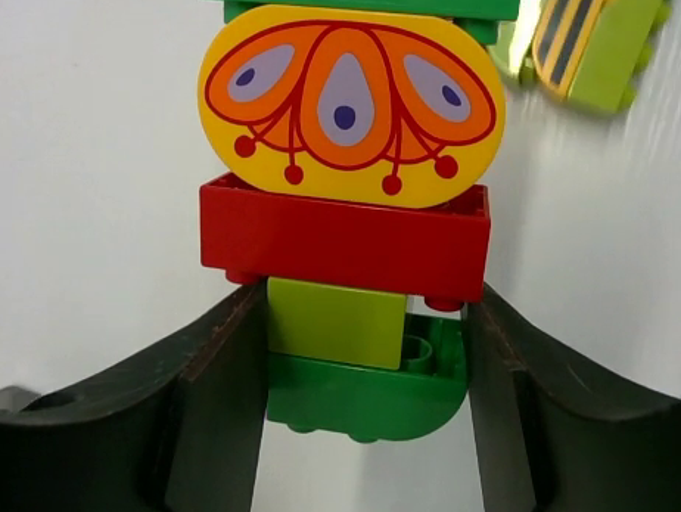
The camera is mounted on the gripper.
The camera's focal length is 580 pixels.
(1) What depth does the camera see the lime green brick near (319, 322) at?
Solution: approximately 0.131 meters
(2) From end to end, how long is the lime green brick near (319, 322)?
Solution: approximately 0.030 meters
